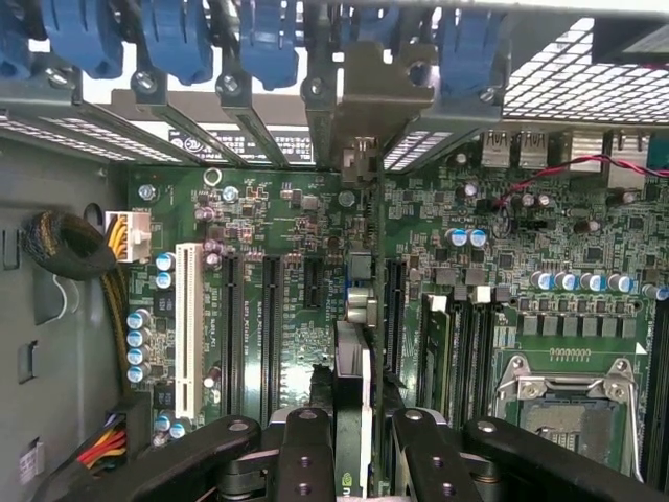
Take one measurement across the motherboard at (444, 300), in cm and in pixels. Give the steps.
Physical size ≈ 27.3 cm
Edge pixels: (130, 268), (653, 322)
Size in the image = √((653 - 130)² + (322 - 268)²) = 526 px
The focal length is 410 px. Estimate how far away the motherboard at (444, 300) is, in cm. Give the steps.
Distance = focal length · physical size / size in the image = 410 · 27.3 / 526 = 21.3 cm
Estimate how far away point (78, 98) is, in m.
0.099
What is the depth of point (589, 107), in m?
0.151
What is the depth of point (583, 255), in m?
0.211
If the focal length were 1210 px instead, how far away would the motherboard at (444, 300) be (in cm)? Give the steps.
Distance = focal length · physical size / size in the image = 1210 · 27.3 / 526 = 62.8 cm
